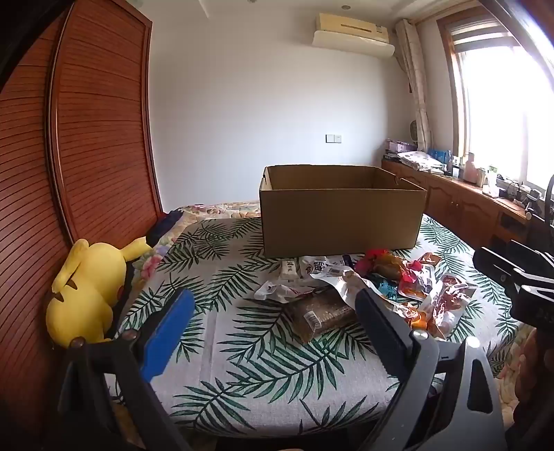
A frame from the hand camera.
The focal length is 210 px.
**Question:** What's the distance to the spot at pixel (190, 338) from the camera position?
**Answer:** I'd say 8.4 inches.

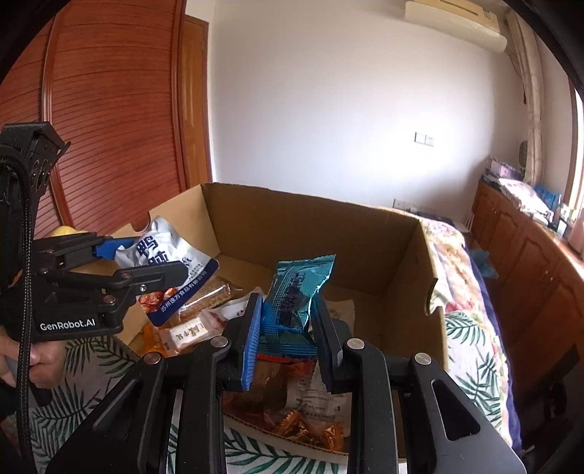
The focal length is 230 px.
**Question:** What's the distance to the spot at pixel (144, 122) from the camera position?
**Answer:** I'd say 29.7 inches.

